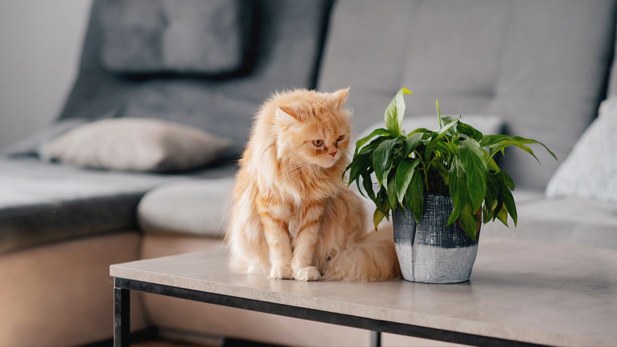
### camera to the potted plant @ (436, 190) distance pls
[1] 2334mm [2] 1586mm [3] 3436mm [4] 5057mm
2

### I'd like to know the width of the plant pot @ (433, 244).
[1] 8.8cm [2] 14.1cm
2

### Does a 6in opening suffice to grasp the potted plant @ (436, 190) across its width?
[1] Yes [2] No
2

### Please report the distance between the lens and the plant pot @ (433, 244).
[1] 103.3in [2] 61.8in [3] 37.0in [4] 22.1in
2

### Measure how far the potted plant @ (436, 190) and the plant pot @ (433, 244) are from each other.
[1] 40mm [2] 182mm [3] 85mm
3

